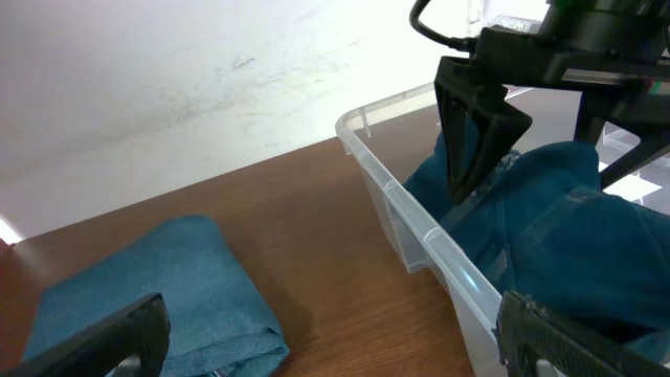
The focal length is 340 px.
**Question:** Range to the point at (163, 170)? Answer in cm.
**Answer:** 61 cm

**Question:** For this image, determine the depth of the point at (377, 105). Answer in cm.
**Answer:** 31 cm

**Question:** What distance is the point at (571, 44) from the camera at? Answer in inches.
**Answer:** 7 in

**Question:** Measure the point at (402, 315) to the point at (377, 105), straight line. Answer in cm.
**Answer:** 18 cm

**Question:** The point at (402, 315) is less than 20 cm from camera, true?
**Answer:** nope

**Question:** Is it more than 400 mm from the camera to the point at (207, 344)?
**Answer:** nope

